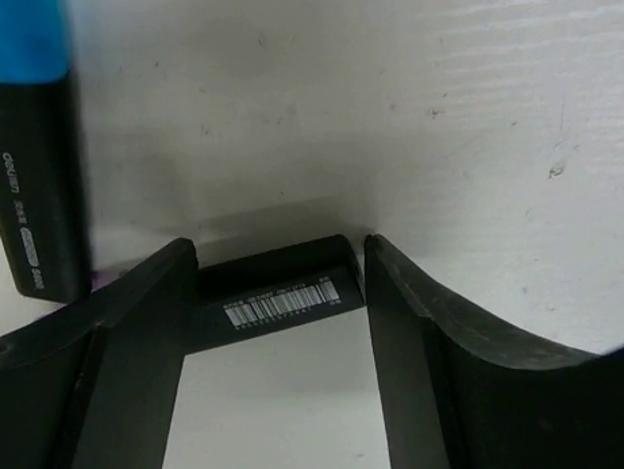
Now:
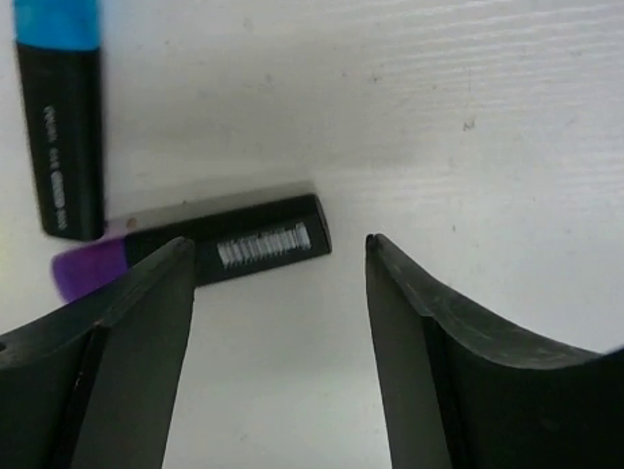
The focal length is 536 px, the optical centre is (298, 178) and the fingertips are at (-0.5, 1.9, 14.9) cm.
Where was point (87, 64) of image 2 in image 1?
[50, 98]
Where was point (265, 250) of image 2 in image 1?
[283, 308]
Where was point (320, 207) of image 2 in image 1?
[351, 252]
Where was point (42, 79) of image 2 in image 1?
out of view
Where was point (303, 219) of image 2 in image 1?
[328, 273]
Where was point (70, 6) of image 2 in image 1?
[22, 23]
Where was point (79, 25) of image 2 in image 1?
[35, 48]
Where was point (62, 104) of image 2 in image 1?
[23, 148]
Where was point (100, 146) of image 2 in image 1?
[79, 187]
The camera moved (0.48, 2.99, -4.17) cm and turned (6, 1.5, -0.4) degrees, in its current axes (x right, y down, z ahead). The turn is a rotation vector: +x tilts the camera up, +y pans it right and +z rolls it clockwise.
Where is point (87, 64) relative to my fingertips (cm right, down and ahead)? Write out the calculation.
Same point in image 1: (50, 98)
Lens distortion: small
Without the rotation = (50, 98) rotated by (-6, -1.5, 0.4) degrees = (36, 152)
Disparity in y = 152 - 64 = 88 px
Pixels from centre = 152 - 178 = -26 px
Depth = (focal length * move down - pixels from centre * move ahead) / disparity = (536 * 2.99 - (-26) * (-4.17)) / 88 = (1602.64 - 108.42) / 88 = 1494.22 / 88 = 17.0 cm
Right of the camera = (x - centre x) * depth / focal length = (87 - 298) * 17.0 / 536 = -6.7 cm
Down from the camera = (y - centre y) * depth / focal length = (64 - 178) * 17.0 / 536 = -3.6 cm
Offset = (right, down, depth) - fingertips = (-6.7, -3.6, 17.0) - (-0.5, 1.9, 14.9) = (-6.2, -5.5, 2.1) cm
Would closing now pinch that exact spot? no
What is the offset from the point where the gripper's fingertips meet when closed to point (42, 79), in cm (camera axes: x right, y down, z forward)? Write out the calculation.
Same point in image 1: out of view, so can't triangulate
Depth ~ 16.8 cm
Right of the camera = (x - centre x) * depth / focal length = (42 - 298) * 16.8 / 536 = -8.0 cm
Down from the camera = (y - centre y) * depth / focal length = (79 - 178) * 16.8 / 536 = -3.1 cm
Offset = (right, down, depth) - fingertips = (-8.0, -3.1, 16.8) - (-0.5, 1.9, 14.9) = (-7.5, -5.0, 1.9) cm
Would closing now pinch that exact spot? no
